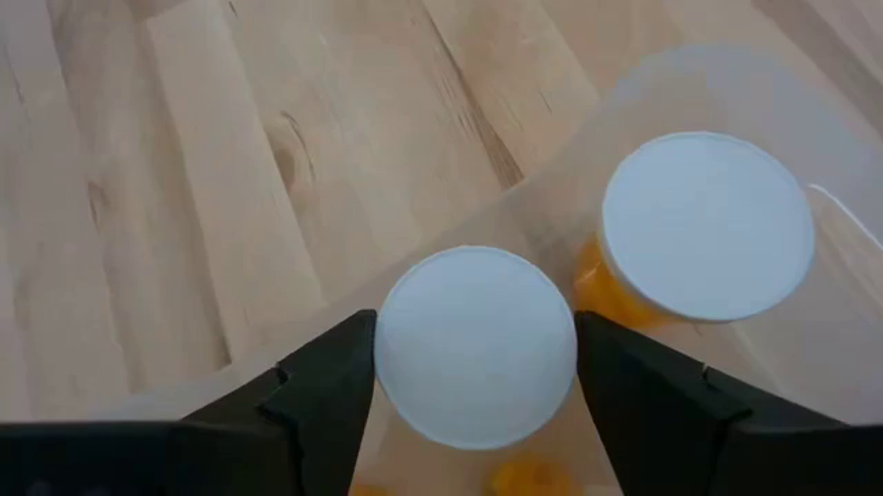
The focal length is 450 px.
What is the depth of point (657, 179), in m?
0.10
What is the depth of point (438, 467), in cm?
15.9
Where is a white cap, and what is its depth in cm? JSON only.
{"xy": [476, 335], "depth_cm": 9.6}
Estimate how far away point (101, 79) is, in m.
0.23
